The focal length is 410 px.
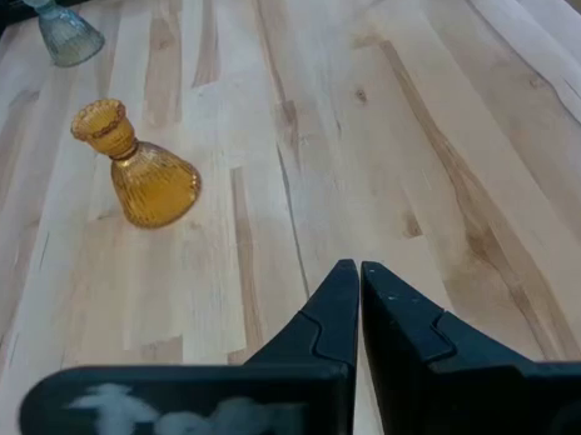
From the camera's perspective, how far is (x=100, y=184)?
0.386 meters

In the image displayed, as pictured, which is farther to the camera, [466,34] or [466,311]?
[466,34]

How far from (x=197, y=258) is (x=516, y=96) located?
0.285m

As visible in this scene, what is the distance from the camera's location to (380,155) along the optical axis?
1.051ft

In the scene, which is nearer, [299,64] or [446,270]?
[446,270]

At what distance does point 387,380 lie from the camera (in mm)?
80

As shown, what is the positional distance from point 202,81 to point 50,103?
7.37 inches

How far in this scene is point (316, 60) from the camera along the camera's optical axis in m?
0.407

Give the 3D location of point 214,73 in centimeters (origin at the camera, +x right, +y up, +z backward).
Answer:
(-7.9, 15.3, -43.9)

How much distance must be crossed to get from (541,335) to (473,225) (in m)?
0.080

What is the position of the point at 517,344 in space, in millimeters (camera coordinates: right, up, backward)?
(129, -72, -220)

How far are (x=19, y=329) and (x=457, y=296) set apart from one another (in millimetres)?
314

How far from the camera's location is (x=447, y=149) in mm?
306

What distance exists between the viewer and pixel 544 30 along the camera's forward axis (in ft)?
1.151

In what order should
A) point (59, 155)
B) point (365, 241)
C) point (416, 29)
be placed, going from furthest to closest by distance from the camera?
point (59, 155), point (416, 29), point (365, 241)

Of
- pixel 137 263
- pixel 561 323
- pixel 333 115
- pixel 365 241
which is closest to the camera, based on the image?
pixel 561 323

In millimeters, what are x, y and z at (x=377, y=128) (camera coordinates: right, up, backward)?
(73, 75, -337)

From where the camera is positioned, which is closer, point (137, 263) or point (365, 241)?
point (365, 241)

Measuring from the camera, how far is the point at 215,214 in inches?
13.02

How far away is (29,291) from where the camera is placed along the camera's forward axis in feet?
1.105

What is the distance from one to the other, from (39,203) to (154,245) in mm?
143

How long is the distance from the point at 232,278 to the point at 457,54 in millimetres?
282

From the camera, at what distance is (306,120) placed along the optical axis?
1.194 feet
